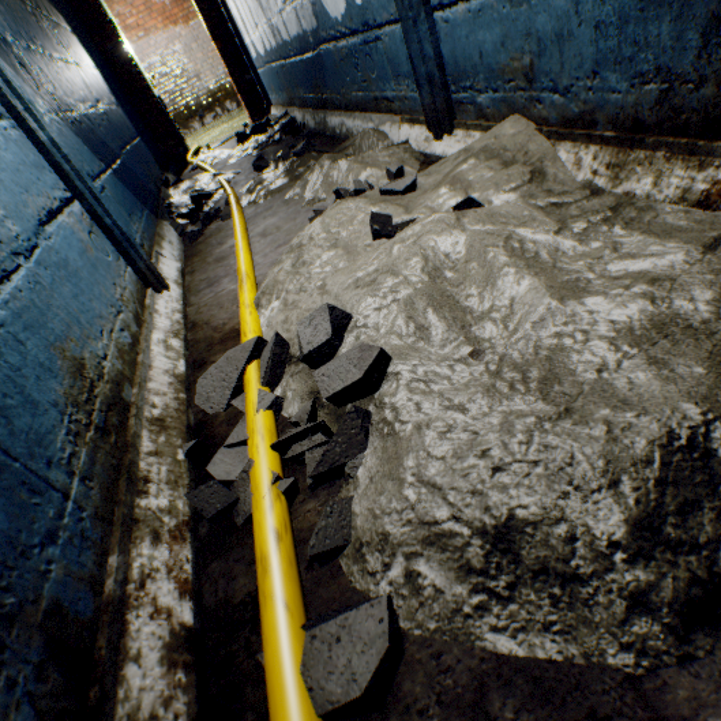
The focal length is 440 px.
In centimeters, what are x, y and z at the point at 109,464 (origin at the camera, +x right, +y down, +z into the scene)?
(-59, 25, 101)

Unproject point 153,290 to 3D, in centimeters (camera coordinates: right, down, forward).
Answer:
(-98, -33, 207)

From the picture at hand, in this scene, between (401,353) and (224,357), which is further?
(224,357)

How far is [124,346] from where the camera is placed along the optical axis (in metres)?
1.46

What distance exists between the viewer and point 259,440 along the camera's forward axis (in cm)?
111

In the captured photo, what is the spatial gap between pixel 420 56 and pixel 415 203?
2.58 feet

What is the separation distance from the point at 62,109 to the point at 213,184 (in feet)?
5.99

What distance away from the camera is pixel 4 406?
2.62 ft

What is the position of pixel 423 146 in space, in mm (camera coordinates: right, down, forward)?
(345, -1180, 2477)

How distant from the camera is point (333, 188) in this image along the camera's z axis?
99.1 inches

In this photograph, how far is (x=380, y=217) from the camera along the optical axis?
1.52m

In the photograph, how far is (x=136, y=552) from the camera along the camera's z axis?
2.89ft

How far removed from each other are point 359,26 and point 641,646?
10.3 feet

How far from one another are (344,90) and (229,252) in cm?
175

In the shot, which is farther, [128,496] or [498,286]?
[498,286]

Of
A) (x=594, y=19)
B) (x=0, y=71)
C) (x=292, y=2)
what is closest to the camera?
(x=594, y=19)

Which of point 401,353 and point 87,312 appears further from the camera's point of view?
point 87,312

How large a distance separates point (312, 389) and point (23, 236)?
36.2 inches

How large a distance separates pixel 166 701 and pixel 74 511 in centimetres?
38

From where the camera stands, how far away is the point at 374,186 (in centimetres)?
224

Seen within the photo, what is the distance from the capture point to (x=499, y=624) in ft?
2.14

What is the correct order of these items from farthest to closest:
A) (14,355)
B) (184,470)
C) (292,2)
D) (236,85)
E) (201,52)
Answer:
(201,52) > (236,85) > (292,2) > (184,470) > (14,355)

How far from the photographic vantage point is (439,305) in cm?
123
